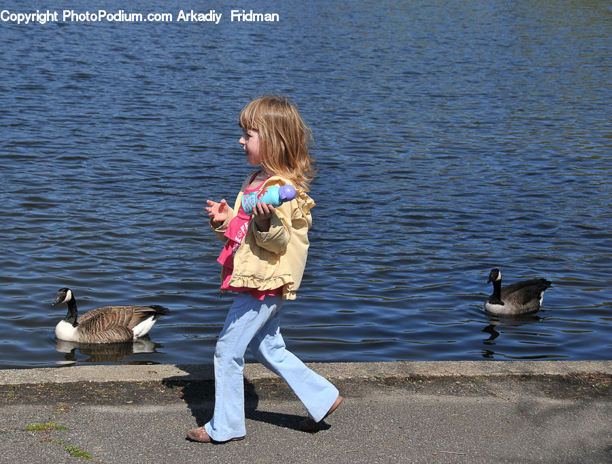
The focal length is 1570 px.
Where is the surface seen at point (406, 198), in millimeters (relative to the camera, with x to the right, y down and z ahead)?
(1618, -543, 25312)

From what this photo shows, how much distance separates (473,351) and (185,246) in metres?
5.92

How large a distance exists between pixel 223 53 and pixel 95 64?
719 cm

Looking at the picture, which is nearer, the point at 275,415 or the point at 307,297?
the point at 275,415

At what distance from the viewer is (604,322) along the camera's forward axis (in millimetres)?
17172

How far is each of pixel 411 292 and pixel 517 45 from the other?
3828 centimetres

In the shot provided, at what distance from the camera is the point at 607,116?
122 ft

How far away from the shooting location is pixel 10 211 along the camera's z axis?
2219 cm

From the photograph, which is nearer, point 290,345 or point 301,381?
point 301,381

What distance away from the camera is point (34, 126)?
104ft

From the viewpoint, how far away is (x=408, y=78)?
144 ft

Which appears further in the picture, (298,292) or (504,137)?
(504,137)

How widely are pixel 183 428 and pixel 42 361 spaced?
6.52 metres

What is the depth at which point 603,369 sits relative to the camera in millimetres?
10367

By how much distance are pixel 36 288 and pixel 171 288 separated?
1532mm

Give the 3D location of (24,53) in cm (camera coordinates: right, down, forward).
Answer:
(-810, -513, 4509)

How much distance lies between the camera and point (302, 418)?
8977 millimetres

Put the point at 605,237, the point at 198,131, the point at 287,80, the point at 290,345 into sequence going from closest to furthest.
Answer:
the point at 290,345, the point at 605,237, the point at 198,131, the point at 287,80

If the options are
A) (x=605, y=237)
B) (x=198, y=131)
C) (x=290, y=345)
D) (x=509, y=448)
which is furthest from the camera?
(x=198, y=131)

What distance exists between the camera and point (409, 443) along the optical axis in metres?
8.37

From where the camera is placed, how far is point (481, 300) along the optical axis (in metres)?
18.6

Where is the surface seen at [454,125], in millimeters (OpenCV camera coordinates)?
(3315, -2374, 35000)

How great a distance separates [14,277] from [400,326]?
4651 mm
